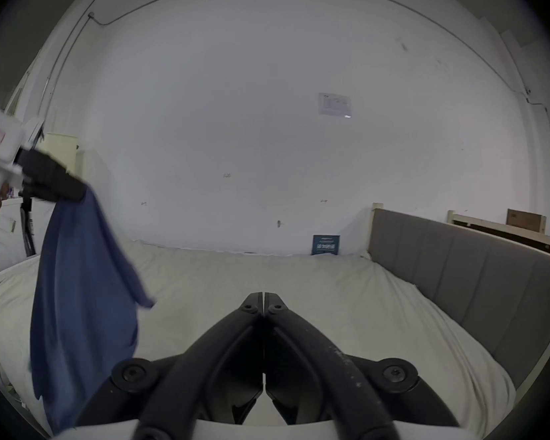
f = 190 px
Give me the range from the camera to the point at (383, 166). 1111 mm
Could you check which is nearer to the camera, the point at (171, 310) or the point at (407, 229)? the point at (171, 310)
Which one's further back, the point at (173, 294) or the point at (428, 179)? the point at (428, 179)
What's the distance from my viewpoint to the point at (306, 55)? 982 mm
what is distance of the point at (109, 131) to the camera 1050 mm
